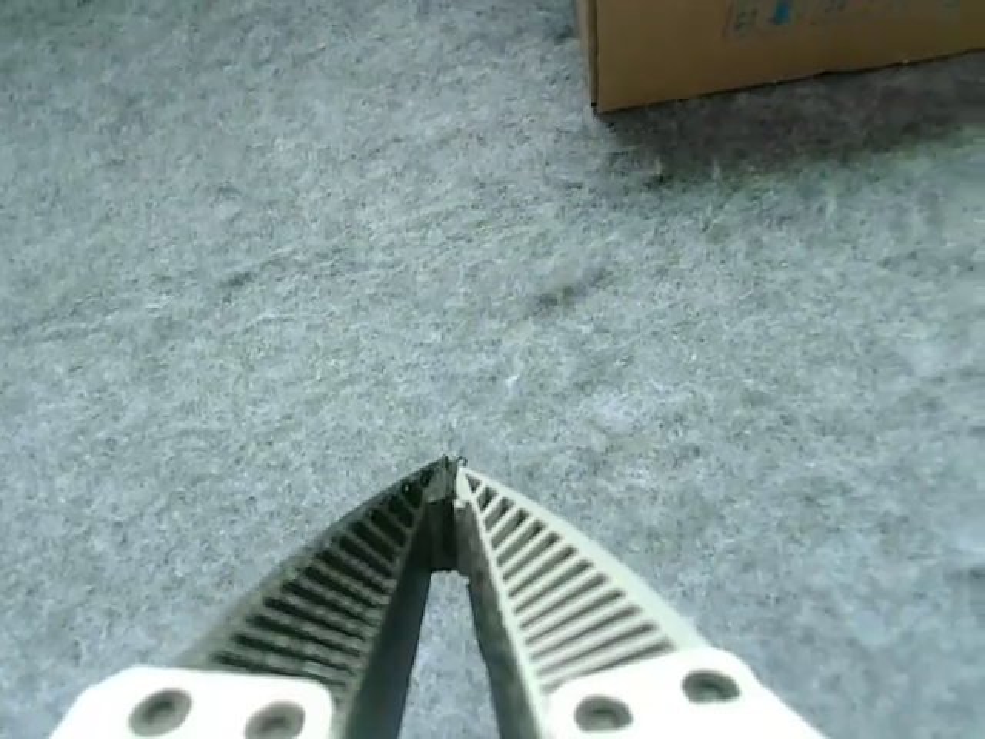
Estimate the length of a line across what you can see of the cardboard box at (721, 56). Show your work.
Physical size ≈ 10.2 cm
Endpoints: (587, 56), (948, 56)
Size in the image = 948 - 587 = 361 px
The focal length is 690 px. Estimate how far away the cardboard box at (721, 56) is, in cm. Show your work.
Distance from the camera = focal length · physical size / size in the image = 690 · 10.2 / 361 = 19.5 cm
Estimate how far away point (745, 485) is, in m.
0.161
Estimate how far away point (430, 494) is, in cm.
11.8
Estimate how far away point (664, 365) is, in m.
0.174
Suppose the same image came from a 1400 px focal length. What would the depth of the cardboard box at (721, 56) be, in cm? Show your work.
Distance from the camera = focal length · physical size / size in the image = 1400 · 10.2 / 361 = 39.6 cm
